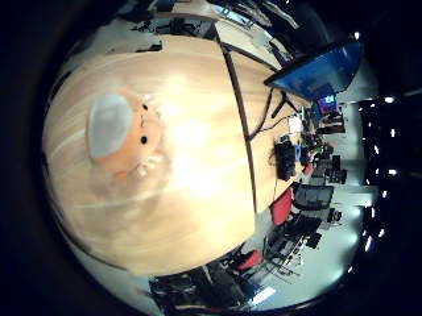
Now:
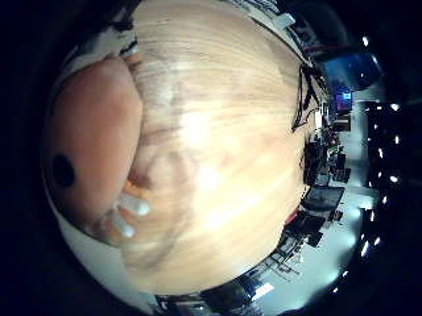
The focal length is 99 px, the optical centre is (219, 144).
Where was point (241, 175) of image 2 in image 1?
[203, 155]
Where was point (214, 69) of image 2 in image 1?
[190, 109]
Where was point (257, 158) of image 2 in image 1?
[212, 148]
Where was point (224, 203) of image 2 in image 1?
[195, 167]
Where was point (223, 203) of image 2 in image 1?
[194, 167]
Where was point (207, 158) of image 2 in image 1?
[187, 145]
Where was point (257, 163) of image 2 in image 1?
[212, 150]
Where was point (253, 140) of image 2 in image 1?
[209, 139]
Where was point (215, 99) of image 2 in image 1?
[190, 122]
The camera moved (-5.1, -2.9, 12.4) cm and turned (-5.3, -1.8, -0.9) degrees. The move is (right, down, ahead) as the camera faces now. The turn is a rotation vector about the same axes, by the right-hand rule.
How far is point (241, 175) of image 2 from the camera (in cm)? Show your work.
Match in image 1: (203, 155)
Lens distortion: small
With the camera's turn undone = (203, 155) rotated by (5.3, 1.8, 0.9) degrees = (206, 146)
Disparity in x = 206 − 241 = -35 px
Pixels from centre = 206 − 219 = -13 px
Depth = (focal length × move right − pixels from centre × move ahead) / disparity = (99 × (-5.1) − (-13) × 12.4) / (-35) = (-504.9 − (-161.2)) / (-35) = -343.7 / (-35) = 9.8 cm
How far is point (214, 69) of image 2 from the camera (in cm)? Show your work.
Match in image 1: (190, 109)
Lens distortion: too large to triangulate
Depth ≈ 7.7 cm
